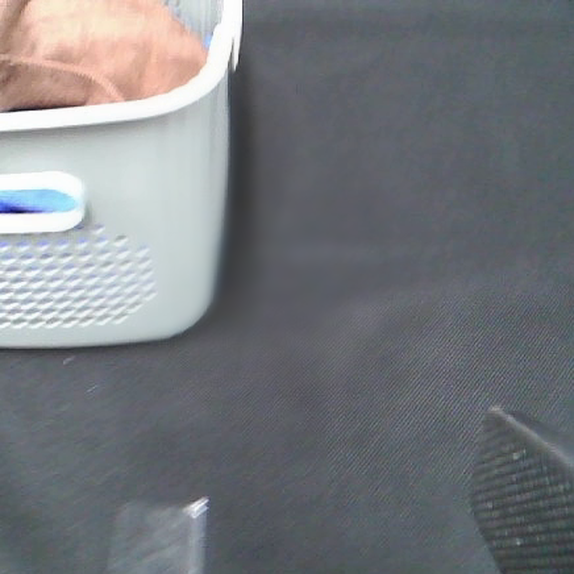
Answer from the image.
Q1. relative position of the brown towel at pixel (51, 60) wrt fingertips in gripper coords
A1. 11.1 cm to the left, 5.9 cm up, 38.2 cm forward

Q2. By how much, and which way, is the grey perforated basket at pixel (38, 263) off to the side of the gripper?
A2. 9.2 cm to the left

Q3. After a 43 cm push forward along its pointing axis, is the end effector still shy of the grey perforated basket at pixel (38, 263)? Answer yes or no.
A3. no

